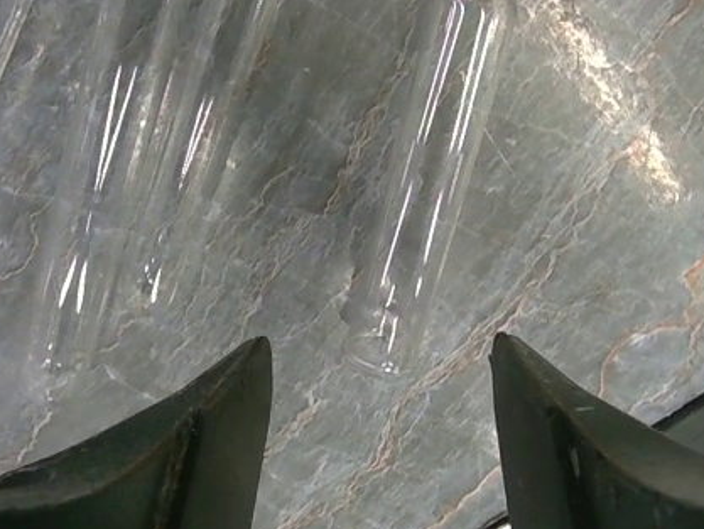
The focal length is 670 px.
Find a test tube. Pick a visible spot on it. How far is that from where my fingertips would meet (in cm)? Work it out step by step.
Where the fingertips would meet: at (380, 354), depth ≈ 14.9 cm
Test tube: at (470, 7), depth ≈ 15.7 cm
Ahead = object depth - fingertip depth = 15.7 - 14.9 = 0.8 cm
Right of the fingertips ≈ 2.1 cm
Down from the fingertips ≈ -8.1 cm
Distance = √(ahead² + right² + down²) = √(0.8² + 2.1² + (-8.1)²) = 8.4 cm
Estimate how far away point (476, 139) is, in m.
0.170
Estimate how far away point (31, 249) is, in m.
0.174
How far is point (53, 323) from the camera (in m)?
0.183
